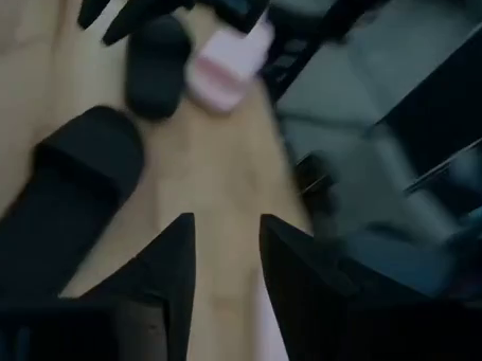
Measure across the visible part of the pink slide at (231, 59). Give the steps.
Real size ~ 9.4 cm
Edges: (208, 40), (253, 78)
Size in pixels = sqrt((253 - 208)**2 + (78 - 40)**2) = 59 px
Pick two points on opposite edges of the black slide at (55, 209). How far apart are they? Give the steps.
Real size ~ 8.4 cm
Edges: (24, 187), (97, 239)
Size in pixels = sqrt((97 - 24)**2 + (239 - 187)**2) = 90 px
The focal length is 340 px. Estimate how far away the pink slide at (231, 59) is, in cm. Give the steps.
Depth = focal length * real size / size in pixels = 340 * 9.4 / 59 = 54.2 cm
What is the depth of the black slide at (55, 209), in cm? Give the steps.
Depth = focal length * real size / size in pixels = 340 * 8.4 / 90 = 31.7 cm
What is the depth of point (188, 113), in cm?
50.7
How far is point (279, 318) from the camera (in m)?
0.088
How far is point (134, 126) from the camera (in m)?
0.434
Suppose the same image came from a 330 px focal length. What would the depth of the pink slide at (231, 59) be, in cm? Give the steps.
Depth = focal length * real size / size in pixels = 330 * 9.4 / 59 = 52.6 cm
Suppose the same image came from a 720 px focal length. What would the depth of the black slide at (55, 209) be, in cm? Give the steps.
Depth = focal length * real size / size in pixels = 720 * 8.4 / 90 = 67.2 cm
